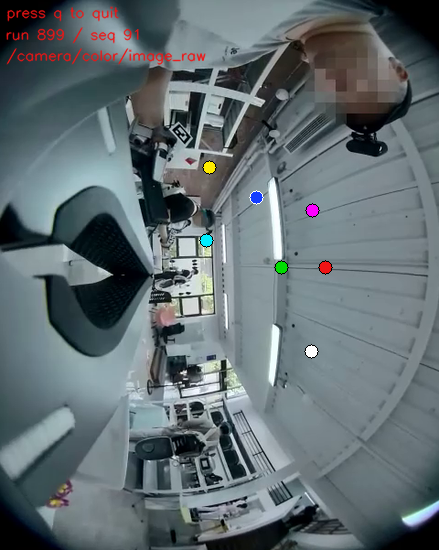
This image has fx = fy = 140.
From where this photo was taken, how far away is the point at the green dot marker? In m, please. 2.14
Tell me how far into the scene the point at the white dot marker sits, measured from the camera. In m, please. 1.65
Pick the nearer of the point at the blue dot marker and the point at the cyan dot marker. point at the blue dot marker
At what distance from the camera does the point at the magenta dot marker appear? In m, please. 1.59
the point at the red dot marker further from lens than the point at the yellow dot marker no
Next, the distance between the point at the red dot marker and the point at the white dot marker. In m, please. 1.25
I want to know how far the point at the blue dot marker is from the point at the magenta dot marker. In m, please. 1.66
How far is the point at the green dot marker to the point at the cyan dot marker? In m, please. 3.53
